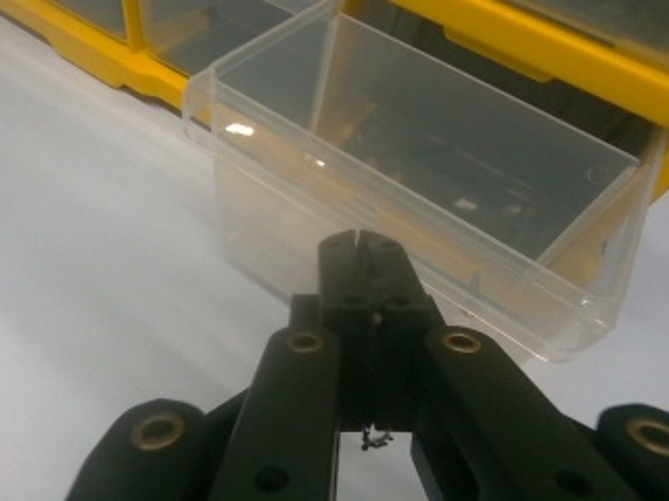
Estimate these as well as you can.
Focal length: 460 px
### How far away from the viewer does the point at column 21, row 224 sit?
About 202 millimetres from the camera.

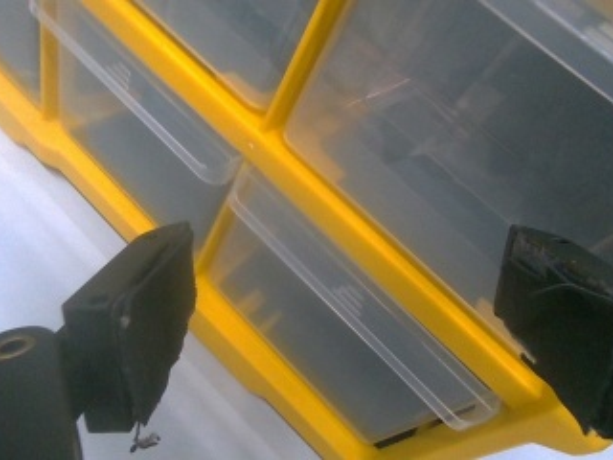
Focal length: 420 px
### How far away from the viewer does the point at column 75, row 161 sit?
About 220 millimetres from the camera.

